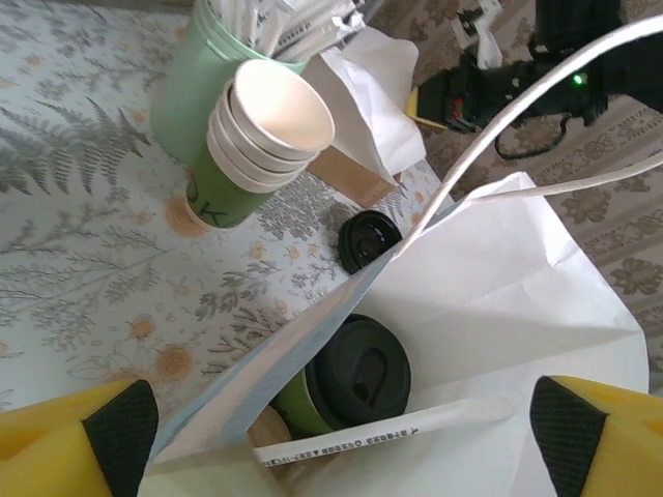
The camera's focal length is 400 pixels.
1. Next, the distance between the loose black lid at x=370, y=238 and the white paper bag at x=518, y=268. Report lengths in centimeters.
27.7 centimeters
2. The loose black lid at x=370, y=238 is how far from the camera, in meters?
0.508 meters
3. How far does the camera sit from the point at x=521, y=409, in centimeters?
23.3 centimeters
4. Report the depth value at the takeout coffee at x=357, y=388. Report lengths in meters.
0.271 meters
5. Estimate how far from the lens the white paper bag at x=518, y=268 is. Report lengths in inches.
9.5 inches
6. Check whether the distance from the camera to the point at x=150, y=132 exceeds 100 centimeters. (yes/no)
No
